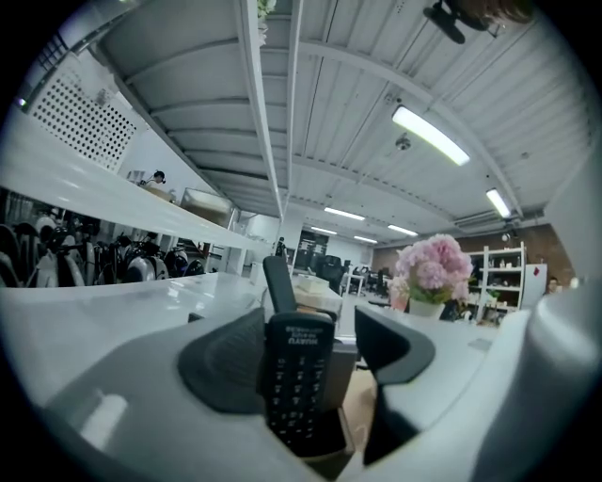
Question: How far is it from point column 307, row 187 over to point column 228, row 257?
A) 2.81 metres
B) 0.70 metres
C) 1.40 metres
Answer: A

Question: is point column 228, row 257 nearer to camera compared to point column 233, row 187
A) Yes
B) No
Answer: B

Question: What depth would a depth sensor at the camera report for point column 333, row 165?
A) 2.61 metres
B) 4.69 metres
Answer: A

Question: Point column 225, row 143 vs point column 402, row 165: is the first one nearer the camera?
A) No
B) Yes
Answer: B

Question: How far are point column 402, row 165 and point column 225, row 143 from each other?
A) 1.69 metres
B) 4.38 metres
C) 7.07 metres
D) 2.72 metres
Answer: D

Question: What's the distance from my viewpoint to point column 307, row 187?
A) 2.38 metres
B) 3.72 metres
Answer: B

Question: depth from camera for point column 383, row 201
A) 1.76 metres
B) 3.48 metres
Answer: B

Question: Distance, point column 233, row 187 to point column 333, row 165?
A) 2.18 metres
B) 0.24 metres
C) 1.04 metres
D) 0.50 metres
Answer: A

